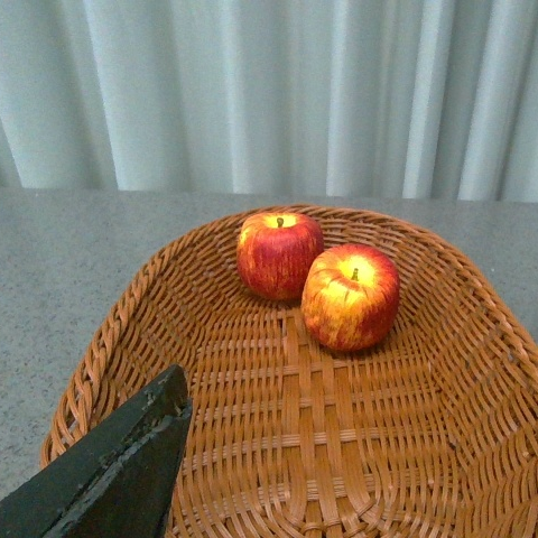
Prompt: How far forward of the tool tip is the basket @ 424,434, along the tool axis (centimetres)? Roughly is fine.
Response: 10 centimetres

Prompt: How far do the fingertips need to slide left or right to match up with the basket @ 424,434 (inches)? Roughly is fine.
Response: right 2 inches

